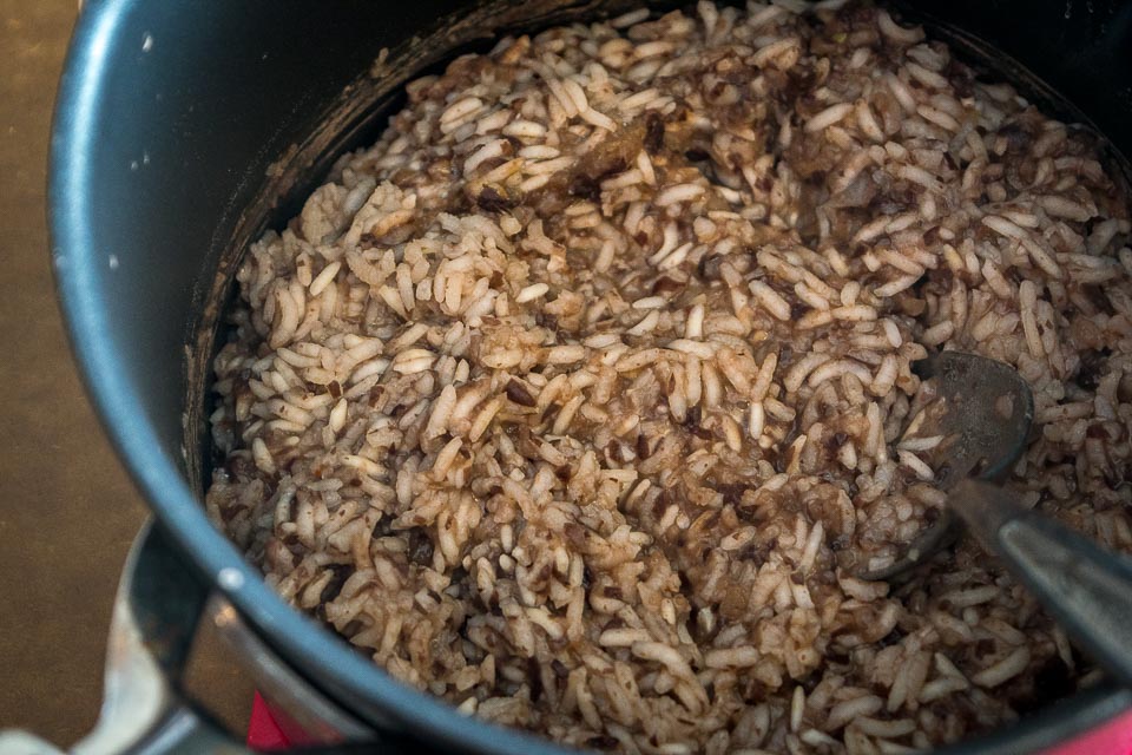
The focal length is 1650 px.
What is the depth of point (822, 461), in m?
0.34
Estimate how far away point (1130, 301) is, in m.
0.35
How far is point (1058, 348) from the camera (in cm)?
34.6
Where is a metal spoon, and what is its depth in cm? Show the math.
Position in the image: (966, 434)
Endpoints: (905, 576), (994, 361)
Span in the image = sqrt((994 - 905)**2 + (576 - 361)**2) = 233 px
Real span ~ 4.8 cm
Distance = focal length * real span / span in the image = 1650 * 4.8 / 233 = 34.0 cm
